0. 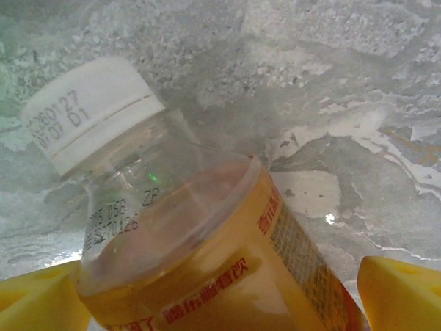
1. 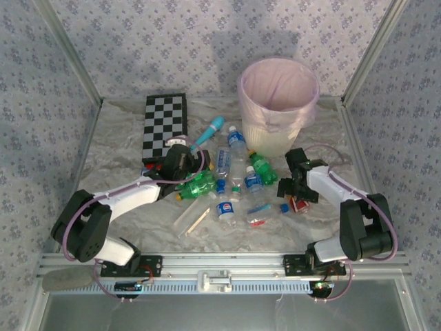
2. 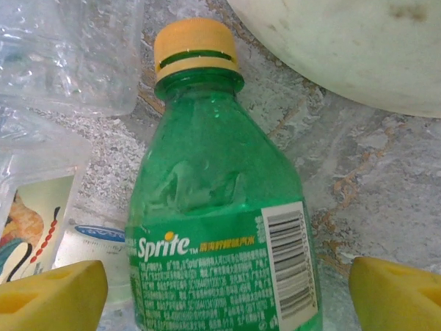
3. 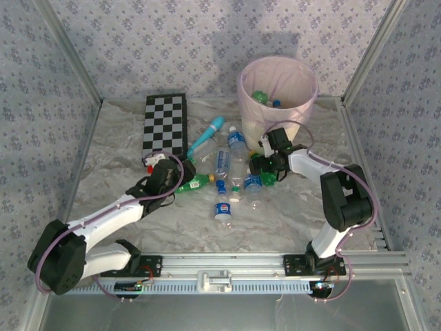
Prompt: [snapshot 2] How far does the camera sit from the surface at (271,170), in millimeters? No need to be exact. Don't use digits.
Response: eighty-one millimetres

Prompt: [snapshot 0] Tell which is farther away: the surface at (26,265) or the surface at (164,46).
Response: the surface at (26,265)

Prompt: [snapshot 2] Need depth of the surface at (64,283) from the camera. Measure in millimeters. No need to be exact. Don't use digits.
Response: seventy-four millimetres

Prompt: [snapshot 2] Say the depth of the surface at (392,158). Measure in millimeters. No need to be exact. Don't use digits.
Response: one hundred eighteen millimetres

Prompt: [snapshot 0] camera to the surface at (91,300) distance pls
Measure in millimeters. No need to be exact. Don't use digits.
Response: sixty-seven millimetres

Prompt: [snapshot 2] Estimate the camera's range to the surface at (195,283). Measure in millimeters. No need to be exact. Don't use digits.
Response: sixty-nine millimetres

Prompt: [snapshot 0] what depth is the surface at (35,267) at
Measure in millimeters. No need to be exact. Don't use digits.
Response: one hundred fifteen millimetres

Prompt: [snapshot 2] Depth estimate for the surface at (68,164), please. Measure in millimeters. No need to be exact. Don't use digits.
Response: one hundred sixteen millimetres

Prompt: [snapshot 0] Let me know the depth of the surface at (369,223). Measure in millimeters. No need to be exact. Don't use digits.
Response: one hundred seventeen millimetres

